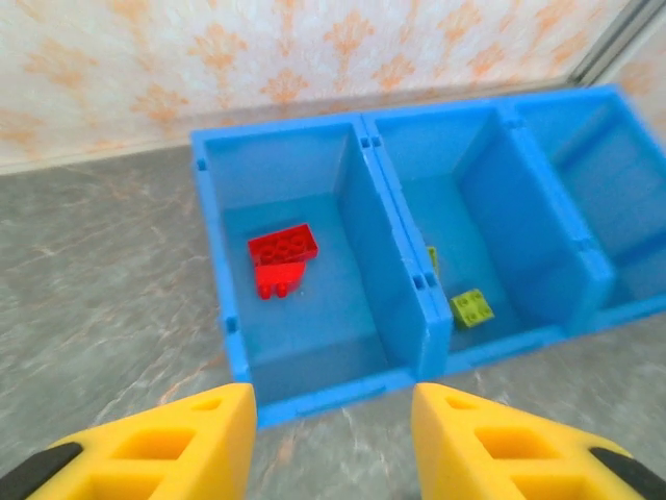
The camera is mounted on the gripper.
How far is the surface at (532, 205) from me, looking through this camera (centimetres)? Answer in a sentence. The surface at (532, 205) appears at a camera distance of 38.5 cm.
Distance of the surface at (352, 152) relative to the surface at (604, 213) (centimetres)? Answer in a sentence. The 3D distance between the surface at (604, 213) and the surface at (352, 152) comes to 32.3 cm.
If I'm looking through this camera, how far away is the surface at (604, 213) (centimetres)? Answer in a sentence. The surface at (604, 213) appears at a camera distance of 48.1 cm.
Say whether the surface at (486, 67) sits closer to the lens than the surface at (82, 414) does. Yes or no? No
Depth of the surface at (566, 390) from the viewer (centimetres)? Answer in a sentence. The surface at (566, 390) sits 40.7 cm from the camera.
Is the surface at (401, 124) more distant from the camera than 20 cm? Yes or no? Yes
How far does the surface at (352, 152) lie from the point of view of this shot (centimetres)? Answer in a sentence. The distance between the lens and the surface at (352, 152) is 38.3 cm.
